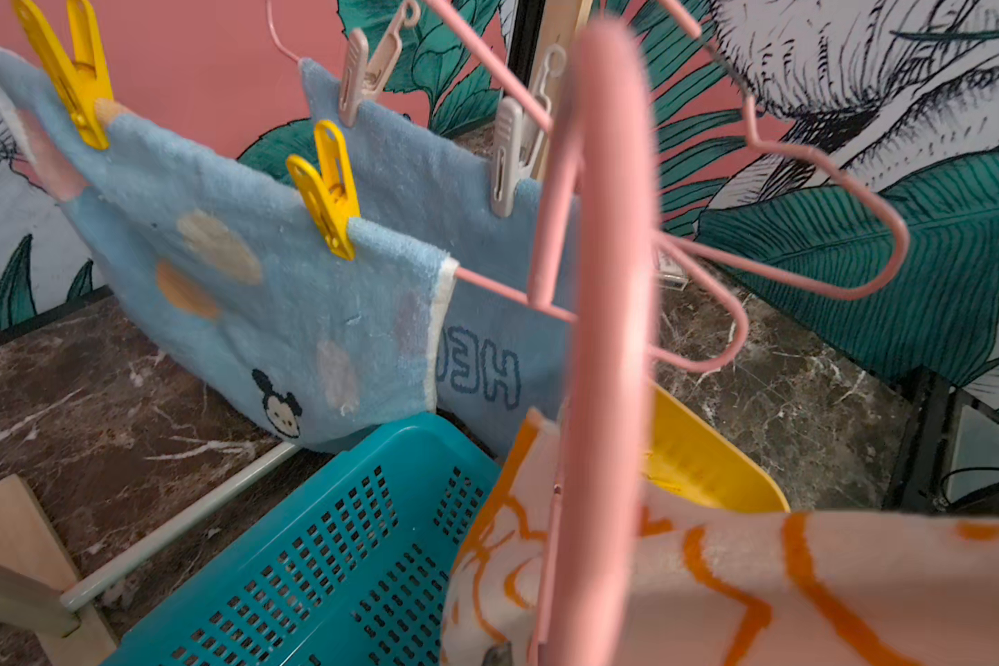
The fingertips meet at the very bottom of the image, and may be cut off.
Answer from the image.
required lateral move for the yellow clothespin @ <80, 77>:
left
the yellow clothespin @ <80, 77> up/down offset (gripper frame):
up 11.5 centimeters
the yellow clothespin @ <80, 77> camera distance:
20.2 centimeters
